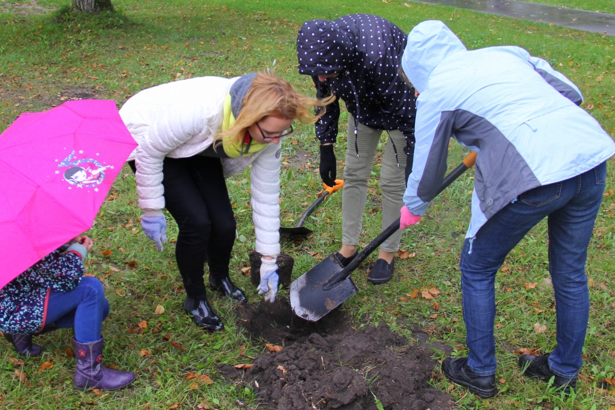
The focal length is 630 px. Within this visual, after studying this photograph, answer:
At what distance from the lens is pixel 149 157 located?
2927 mm

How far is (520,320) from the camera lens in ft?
12.6

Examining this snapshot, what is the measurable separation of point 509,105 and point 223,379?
6.21 ft

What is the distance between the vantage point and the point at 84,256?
281cm

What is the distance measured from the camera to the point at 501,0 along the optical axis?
15596mm

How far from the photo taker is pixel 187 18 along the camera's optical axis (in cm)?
1180

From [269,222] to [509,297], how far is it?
1667mm

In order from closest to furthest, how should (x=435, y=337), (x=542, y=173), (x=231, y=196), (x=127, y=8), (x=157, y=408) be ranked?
(x=542, y=173) < (x=157, y=408) < (x=435, y=337) < (x=231, y=196) < (x=127, y=8)

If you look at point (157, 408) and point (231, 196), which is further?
point (231, 196)

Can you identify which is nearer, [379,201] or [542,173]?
[542,173]

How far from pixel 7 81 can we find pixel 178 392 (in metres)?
6.09

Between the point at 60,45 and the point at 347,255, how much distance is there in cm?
706

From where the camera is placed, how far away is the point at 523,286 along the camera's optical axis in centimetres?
416

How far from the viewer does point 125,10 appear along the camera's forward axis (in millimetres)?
12439

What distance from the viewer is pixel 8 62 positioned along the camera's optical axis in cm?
838

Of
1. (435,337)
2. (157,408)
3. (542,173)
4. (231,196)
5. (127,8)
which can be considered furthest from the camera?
(127,8)

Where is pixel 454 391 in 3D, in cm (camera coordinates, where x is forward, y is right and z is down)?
(320, 71, 90)

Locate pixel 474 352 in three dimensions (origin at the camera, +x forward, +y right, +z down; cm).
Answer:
(310, 78, 69)

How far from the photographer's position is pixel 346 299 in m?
3.71

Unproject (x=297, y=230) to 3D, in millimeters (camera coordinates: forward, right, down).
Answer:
(4548, -77, 177)

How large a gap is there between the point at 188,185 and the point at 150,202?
244mm

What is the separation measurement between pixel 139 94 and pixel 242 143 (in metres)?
0.58

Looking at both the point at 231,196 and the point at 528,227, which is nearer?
the point at 528,227
